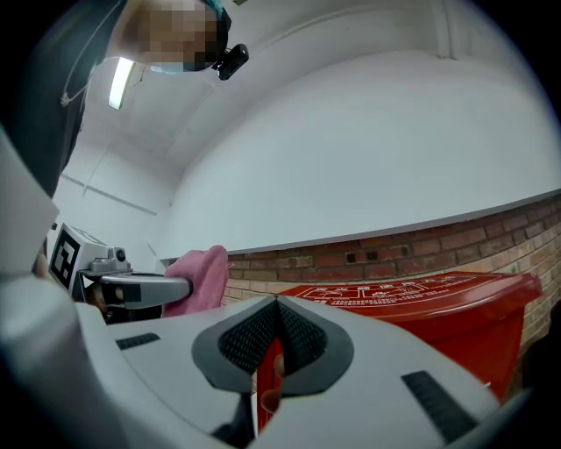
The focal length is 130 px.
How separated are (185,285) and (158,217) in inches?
93.73

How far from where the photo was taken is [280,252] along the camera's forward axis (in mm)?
623

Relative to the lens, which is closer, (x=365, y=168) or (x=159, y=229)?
(x=365, y=168)

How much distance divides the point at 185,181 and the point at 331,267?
6.380ft

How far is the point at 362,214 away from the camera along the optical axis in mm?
345

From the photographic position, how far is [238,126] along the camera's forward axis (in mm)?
1056

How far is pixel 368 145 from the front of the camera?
0.38m

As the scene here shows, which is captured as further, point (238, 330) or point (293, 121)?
point (293, 121)

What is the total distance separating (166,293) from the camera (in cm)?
11.3

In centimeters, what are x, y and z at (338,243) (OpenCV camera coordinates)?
(22.9, 6.4, 49.1)

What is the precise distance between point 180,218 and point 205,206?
60.0 centimetres

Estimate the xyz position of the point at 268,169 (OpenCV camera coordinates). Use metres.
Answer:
(-0.054, -0.276, 0.610)

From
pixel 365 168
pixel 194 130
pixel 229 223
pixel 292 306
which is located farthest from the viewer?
pixel 194 130

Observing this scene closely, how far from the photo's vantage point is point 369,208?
1.108 feet

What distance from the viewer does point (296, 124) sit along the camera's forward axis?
60.7 centimetres

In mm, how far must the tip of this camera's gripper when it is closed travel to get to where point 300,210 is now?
378

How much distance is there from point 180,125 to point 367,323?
2297 mm

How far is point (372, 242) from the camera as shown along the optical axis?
0.42 metres

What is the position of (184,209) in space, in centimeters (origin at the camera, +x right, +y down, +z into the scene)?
(-98.1, -18.4, 119.6)

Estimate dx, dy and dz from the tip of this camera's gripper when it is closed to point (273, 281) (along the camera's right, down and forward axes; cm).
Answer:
(-2.0, 19.9, 48.7)

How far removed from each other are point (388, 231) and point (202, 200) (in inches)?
44.87

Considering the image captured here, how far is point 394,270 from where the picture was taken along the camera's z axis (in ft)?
1.17

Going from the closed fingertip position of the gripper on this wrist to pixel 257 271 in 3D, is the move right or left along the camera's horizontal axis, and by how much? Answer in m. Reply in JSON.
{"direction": "left", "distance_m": 0.109}

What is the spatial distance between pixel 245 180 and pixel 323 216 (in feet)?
1.57

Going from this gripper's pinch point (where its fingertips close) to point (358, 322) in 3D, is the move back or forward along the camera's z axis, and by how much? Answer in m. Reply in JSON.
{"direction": "back", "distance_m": 0.041}

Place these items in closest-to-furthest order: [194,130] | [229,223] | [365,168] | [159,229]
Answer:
[365,168] < [229,223] < [194,130] < [159,229]

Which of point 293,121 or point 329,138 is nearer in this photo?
point 329,138
